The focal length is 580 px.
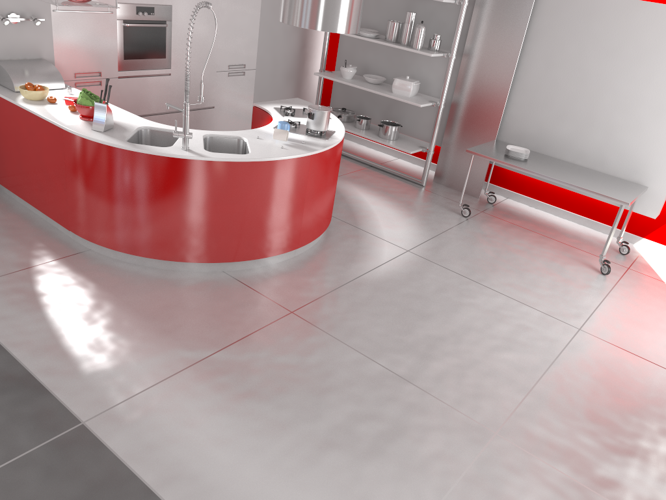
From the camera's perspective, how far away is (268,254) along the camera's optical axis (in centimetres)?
432

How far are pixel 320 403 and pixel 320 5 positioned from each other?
2.82m

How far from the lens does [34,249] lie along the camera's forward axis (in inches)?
162

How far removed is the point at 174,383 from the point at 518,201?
4.69m

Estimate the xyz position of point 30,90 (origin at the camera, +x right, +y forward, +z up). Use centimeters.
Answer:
(-222, 423, 117)

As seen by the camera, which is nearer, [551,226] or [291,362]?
[291,362]

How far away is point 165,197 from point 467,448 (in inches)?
95.8

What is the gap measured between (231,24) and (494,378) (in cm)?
465

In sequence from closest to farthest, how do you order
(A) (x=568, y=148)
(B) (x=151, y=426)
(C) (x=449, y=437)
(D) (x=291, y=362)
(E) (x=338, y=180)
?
(B) (x=151, y=426), (C) (x=449, y=437), (D) (x=291, y=362), (A) (x=568, y=148), (E) (x=338, y=180)

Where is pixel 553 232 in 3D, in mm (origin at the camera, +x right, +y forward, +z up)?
(2249, 5875, 182)

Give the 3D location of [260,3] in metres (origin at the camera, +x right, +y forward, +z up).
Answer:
(-0.80, 6.40, 2.73)

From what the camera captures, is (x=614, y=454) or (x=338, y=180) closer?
(x=614, y=454)

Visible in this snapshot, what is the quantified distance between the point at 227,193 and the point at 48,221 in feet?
5.35

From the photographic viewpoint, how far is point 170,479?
8.41ft

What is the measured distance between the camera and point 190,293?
391 cm

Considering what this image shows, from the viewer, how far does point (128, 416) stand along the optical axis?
9.35ft

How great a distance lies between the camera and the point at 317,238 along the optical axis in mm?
4872

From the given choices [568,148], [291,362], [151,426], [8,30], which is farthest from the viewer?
[568,148]

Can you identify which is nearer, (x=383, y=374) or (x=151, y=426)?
(x=151, y=426)

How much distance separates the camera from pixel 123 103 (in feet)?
18.2

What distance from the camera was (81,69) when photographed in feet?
16.7

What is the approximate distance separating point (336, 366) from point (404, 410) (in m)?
0.49

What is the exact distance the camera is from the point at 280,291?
4.09 m
